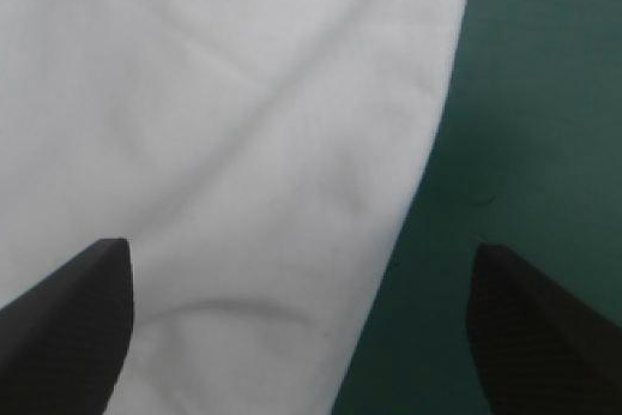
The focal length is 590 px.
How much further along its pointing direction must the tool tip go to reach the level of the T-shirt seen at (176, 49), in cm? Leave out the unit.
5.7
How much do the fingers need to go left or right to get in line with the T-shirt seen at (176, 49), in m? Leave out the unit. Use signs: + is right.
-0.034
